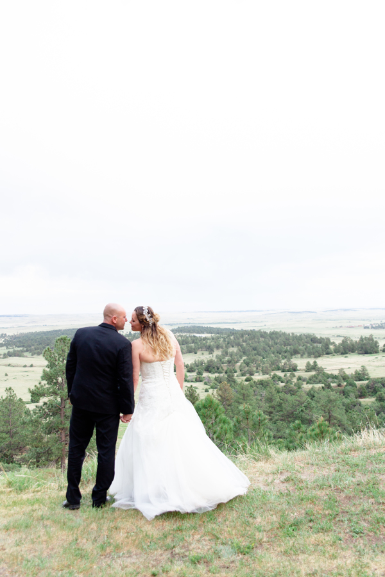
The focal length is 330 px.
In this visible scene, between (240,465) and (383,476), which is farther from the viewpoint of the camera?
(240,465)

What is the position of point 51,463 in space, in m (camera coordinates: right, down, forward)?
(-11.94, 14.80, 28.14)

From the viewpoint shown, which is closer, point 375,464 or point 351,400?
point 375,464

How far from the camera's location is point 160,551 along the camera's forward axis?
11.7 feet

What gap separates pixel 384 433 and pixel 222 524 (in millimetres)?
6176

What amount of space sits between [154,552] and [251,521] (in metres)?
1.26

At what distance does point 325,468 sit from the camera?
6039 millimetres

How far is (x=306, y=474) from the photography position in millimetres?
5793

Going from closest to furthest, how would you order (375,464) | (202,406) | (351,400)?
(375,464), (202,406), (351,400)

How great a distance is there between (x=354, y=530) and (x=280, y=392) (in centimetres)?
6269

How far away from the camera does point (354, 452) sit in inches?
273

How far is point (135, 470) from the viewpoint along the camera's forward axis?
464 cm

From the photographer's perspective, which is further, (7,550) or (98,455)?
(98,455)

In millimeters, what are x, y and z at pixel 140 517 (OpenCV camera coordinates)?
(-667, 2960, 4305)

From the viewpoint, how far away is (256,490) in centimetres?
505

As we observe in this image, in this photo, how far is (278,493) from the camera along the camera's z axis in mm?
4941

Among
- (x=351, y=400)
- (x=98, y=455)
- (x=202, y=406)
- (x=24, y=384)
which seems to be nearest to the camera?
(x=98, y=455)

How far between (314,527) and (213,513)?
123 centimetres

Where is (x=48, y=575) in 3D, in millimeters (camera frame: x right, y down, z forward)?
(-1354, 2698, 3135)

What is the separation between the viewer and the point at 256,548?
3.59m

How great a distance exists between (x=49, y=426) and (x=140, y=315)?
2643 centimetres

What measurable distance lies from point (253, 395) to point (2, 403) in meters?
36.6

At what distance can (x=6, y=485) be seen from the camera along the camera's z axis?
6.10 metres
